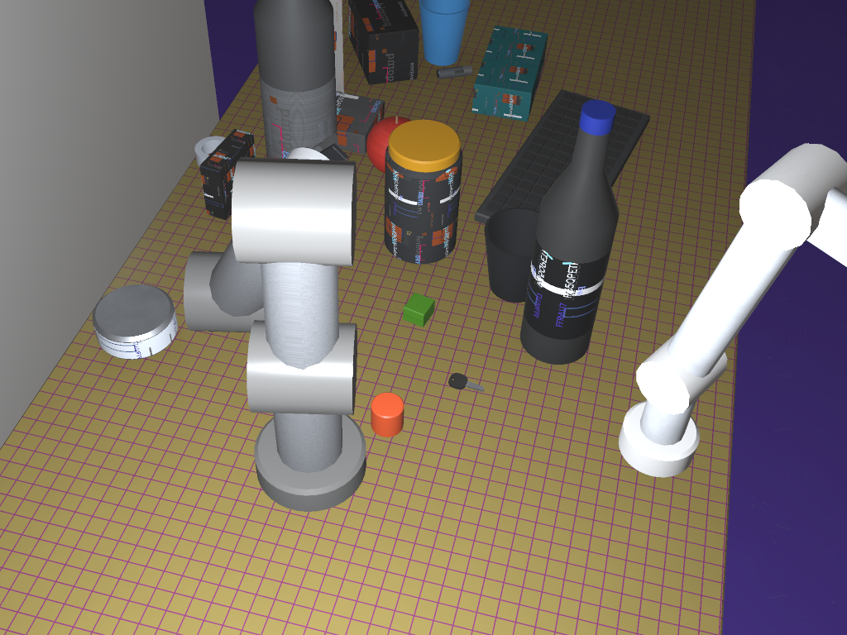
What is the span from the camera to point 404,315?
112.4cm

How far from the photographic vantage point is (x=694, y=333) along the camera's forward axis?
867mm

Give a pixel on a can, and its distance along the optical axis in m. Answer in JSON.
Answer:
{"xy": [135, 322], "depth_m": 1.066}

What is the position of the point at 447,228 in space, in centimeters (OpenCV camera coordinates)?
(2.8, -10.1, 116.1)

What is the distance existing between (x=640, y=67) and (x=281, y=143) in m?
0.59

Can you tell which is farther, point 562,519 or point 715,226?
point 715,226

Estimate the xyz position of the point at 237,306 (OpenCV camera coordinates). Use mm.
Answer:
(-175, -10, 961)

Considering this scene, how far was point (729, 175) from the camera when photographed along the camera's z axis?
132.9 cm

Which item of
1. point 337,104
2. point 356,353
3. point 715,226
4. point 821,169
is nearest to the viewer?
point 821,169

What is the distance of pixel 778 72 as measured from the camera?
2.62 metres

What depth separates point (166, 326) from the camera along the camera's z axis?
106.9 centimetres

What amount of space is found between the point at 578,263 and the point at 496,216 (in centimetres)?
17.6

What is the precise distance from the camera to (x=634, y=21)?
1.59 m

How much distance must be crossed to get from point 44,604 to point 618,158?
859 mm

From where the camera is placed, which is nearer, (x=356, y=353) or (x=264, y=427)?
(x=356, y=353)

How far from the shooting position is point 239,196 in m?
0.74

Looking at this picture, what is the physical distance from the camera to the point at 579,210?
950mm

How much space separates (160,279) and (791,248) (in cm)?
70.6
